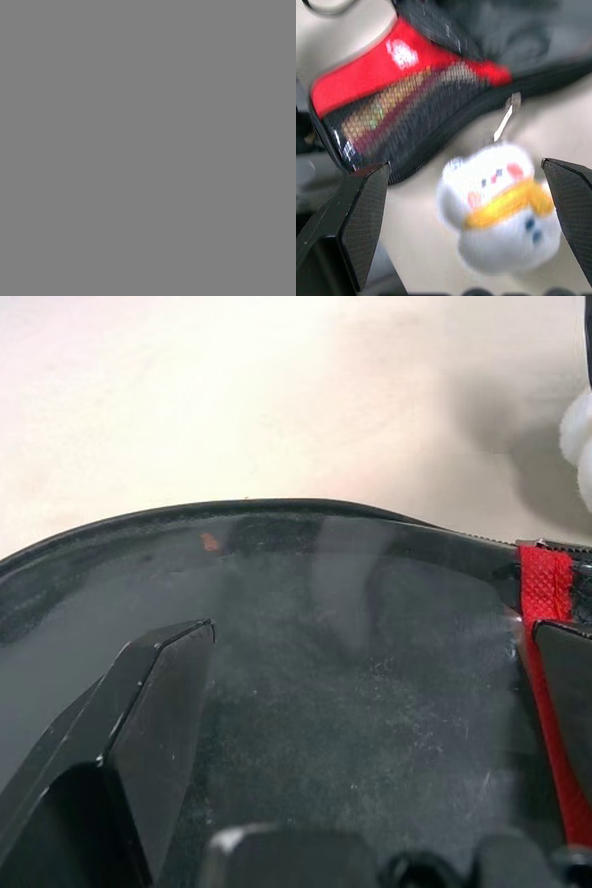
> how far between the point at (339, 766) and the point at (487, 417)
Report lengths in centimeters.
15.6
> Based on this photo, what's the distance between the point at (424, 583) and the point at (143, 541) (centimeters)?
8.2
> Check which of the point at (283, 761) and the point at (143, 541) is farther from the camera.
point at (143, 541)
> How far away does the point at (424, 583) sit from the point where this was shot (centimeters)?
11.7
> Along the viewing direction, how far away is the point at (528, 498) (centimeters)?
15.9
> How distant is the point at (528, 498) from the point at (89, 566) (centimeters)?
14.0
